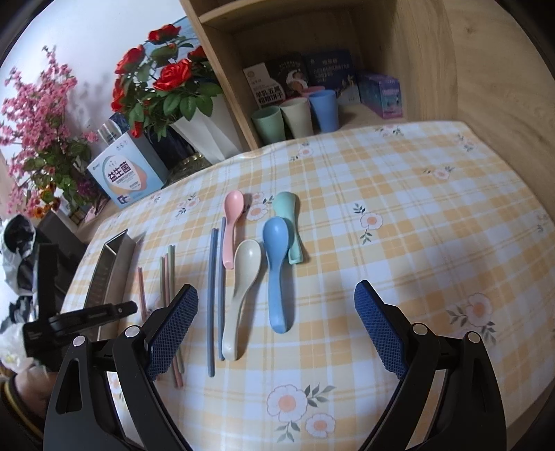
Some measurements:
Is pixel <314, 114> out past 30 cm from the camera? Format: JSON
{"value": true}
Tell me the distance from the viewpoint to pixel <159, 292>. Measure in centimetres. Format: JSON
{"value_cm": 30}
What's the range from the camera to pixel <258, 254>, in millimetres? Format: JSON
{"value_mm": 263}
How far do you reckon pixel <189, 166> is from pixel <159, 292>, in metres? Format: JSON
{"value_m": 0.51}
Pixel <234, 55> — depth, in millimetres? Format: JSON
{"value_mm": 454}
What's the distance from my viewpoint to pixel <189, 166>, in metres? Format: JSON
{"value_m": 0.68}
